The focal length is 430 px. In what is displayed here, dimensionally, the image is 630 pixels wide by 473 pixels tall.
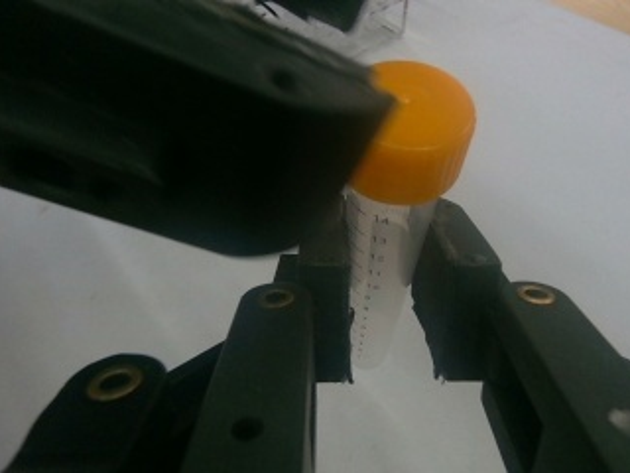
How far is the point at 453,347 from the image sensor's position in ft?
0.251

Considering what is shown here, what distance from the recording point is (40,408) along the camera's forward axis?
0.184 m

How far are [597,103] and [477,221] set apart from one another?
136 mm

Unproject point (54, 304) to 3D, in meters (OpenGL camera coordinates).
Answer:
(-0.123, -0.032, -0.212)

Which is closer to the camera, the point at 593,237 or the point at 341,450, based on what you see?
the point at 341,450

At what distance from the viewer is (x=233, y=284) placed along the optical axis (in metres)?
0.210

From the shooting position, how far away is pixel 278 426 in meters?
0.049

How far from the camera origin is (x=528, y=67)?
29.0 centimetres

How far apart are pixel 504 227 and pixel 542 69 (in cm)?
14.7

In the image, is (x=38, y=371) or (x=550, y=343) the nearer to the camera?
(x=550, y=343)

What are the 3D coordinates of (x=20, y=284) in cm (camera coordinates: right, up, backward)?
(-14.3, -2.4, -21.9)

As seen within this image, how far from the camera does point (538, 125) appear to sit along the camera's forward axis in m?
0.258

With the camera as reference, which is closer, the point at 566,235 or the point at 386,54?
the point at 566,235

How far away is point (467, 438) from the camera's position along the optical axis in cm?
16.4

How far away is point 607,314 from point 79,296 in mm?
249

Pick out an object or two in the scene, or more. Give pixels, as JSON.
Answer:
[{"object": "tube", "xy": [380, 286]}]

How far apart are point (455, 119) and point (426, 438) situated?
0.150 metres

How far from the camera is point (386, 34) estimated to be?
1.044 ft
